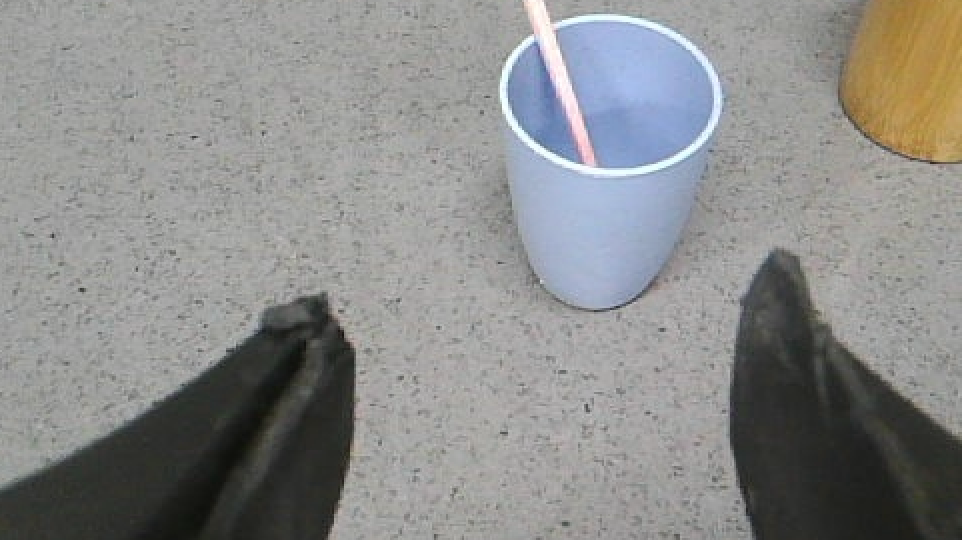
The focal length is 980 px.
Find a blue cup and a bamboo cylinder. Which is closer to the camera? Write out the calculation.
Blue cup: at (599, 229), depth ≈ 34.4 cm
Bamboo cylinder: at (929, 99), depth ≈ 43.8 cm
Compare the depths: 34.4 < 43.8
Closer: blue cup
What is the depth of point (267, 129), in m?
0.468
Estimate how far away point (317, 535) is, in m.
0.104
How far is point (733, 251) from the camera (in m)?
0.428
